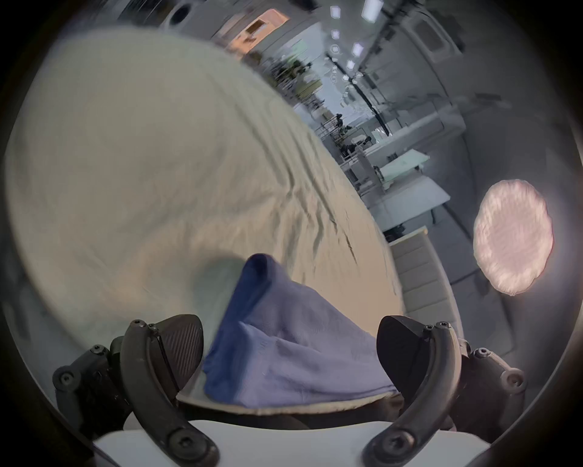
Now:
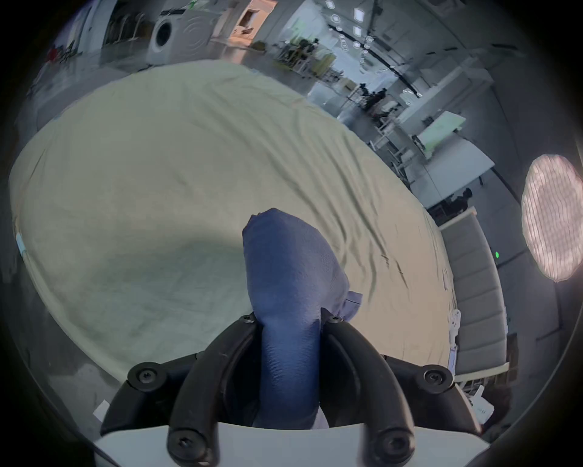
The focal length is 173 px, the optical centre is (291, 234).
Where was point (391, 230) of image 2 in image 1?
[339, 203]
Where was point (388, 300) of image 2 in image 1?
[333, 252]
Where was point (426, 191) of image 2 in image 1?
[379, 218]
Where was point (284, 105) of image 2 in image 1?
[261, 87]
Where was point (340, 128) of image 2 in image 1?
[306, 124]
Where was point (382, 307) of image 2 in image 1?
[326, 253]
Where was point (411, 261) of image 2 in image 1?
[358, 240]
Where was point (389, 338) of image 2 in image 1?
[336, 293]
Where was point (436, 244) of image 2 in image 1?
[384, 249]
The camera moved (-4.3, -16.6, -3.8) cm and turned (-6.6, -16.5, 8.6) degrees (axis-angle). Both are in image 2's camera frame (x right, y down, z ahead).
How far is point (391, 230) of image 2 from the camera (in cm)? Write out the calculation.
In image 1: (339, 203)
Lens distortion: too large to triangulate
Depth by eye ≈ 46.9 cm
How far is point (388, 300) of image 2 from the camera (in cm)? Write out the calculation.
In image 1: (333, 252)
Lens distortion: too large to triangulate
Depth by eye ≈ 32.5 cm
